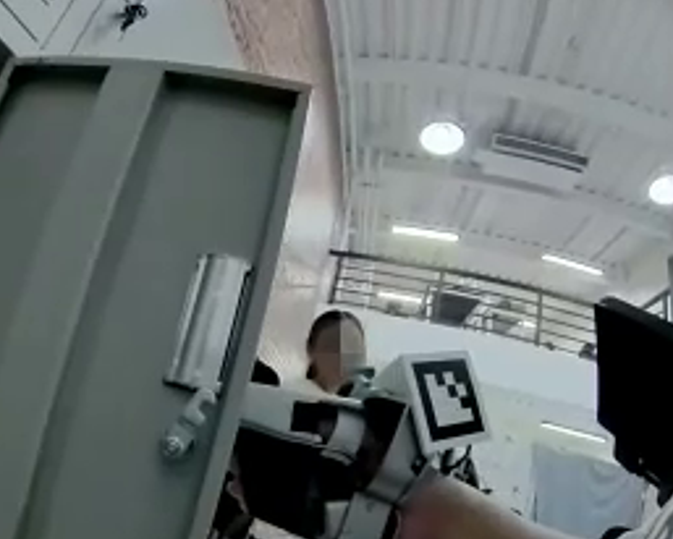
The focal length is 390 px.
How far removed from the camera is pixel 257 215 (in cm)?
28.0

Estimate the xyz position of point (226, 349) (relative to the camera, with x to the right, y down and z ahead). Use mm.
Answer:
(-66, 48, 237)

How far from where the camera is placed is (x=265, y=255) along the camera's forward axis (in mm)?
266

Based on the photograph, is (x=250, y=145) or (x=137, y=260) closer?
(x=137, y=260)

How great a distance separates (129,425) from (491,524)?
0.852 ft

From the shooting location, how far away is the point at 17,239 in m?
0.222

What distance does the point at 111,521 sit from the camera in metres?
0.172

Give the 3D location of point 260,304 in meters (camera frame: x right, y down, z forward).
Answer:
(-0.046, 0.021, 0.249)

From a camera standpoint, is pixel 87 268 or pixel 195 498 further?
pixel 87 268

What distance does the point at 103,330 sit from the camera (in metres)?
0.219

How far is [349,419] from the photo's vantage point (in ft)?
0.812

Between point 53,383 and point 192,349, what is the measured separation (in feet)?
0.301

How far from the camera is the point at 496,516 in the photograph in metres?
0.261

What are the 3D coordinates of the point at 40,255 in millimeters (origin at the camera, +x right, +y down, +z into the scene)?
(-190, -22, 220)

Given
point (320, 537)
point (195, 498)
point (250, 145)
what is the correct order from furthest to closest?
point (250, 145)
point (320, 537)
point (195, 498)

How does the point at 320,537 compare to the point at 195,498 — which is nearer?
the point at 195,498

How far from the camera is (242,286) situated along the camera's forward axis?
25.5 centimetres

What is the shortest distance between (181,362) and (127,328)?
0.043 meters

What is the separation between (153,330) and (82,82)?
0.742 ft

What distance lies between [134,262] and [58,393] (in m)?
0.101

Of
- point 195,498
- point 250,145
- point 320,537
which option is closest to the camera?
point 195,498

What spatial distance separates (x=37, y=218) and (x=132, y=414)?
15.9cm

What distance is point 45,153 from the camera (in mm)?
254
